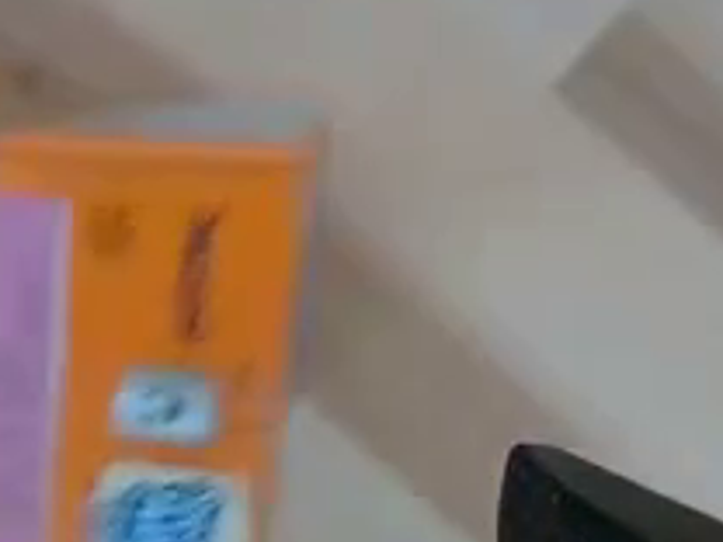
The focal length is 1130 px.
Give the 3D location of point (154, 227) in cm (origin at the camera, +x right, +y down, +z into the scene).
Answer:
(-2.7, -0.6, 14.4)

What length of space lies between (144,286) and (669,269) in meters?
0.15

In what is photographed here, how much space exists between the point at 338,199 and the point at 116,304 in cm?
12.2

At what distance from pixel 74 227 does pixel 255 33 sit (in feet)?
0.40

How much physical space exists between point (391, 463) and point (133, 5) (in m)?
0.12

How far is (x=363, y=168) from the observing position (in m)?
0.26

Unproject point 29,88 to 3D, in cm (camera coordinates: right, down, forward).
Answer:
(-7.8, -4.4, 25.7)

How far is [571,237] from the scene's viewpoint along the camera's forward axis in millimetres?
266

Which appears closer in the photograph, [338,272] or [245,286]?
[245,286]

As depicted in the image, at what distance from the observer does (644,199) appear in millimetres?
264

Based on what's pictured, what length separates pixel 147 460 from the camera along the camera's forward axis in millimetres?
150

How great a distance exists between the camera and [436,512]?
0.914ft

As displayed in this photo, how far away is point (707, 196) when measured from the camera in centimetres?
26.4

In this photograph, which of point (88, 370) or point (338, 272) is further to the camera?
point (338, 272)

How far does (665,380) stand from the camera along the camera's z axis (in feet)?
0.89

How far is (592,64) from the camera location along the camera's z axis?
0.26m

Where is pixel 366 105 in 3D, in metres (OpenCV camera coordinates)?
(0.000, -0.037, 0.259)

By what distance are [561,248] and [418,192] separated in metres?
0.03

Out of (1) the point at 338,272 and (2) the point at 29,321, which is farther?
(1) the point at 338,272

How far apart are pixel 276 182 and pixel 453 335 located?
13.2 cm

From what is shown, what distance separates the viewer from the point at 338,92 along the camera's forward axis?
25.8 centimetres
